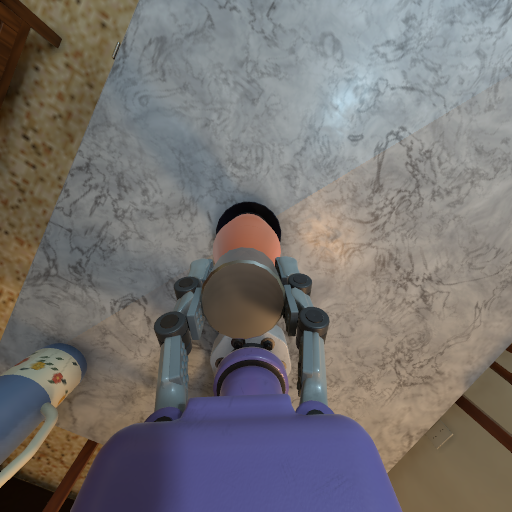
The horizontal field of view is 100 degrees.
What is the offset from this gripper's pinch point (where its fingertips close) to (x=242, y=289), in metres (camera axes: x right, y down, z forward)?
(0.001, 0.001, -0.027)

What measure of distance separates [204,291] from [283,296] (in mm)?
38

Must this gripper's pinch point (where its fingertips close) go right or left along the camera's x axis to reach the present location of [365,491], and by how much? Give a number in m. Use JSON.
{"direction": "right", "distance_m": 0.027}

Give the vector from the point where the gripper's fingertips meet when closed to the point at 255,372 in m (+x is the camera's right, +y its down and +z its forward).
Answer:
(0.006, 0.153, 0.182)

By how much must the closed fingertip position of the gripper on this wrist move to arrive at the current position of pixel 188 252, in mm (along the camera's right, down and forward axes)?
(-115, -21, 259)

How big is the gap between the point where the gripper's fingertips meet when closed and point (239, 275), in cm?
2.9

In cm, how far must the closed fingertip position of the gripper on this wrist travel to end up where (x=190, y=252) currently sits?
28.3

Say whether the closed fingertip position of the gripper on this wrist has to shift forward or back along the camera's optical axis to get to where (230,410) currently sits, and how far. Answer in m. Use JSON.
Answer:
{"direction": "back", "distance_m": 0.075}

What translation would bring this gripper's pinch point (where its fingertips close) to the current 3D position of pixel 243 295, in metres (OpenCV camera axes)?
(0.001, 0.004, -0.026)

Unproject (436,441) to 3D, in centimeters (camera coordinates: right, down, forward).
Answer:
(88.0, 90.5, 105.0)

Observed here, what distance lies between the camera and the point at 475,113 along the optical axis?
35.0 centimetres

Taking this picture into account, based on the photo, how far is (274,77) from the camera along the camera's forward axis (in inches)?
13.05

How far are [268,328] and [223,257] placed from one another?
0.147 feet

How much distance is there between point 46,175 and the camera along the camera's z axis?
1046 millimetres

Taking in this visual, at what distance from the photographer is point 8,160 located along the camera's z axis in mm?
1026

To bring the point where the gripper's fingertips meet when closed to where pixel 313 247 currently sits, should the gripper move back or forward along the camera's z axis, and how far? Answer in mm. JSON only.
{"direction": "forward", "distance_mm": 263}

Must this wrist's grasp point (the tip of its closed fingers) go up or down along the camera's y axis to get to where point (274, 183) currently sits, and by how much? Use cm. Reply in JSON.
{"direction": "up", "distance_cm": 13.8}

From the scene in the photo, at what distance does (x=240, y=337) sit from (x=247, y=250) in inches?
1.83

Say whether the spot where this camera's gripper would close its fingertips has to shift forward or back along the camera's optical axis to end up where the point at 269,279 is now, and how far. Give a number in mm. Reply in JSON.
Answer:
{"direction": "back", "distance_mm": 28}

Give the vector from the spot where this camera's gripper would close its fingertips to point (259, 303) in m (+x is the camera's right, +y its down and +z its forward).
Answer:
(0.009, 0.008, -0.025)
